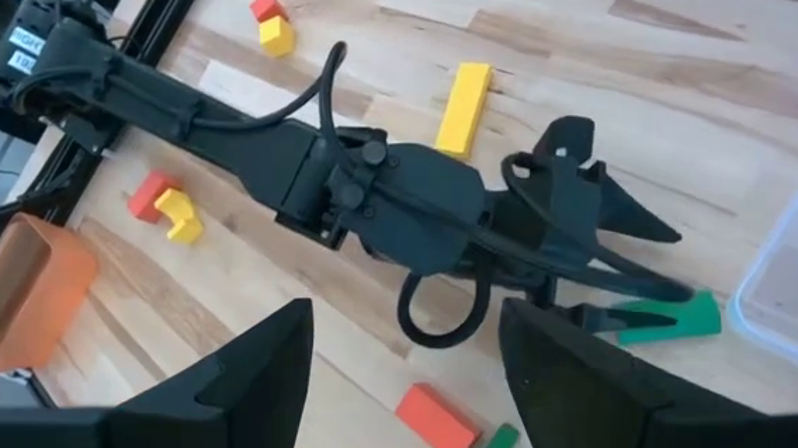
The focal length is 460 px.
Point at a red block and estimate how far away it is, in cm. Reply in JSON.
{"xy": [159, 181], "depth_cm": 55.7}
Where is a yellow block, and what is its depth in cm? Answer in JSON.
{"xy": [471, 82], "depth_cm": 42.6}
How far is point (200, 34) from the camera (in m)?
0.641
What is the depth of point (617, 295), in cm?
34.4
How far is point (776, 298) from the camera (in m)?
0.304
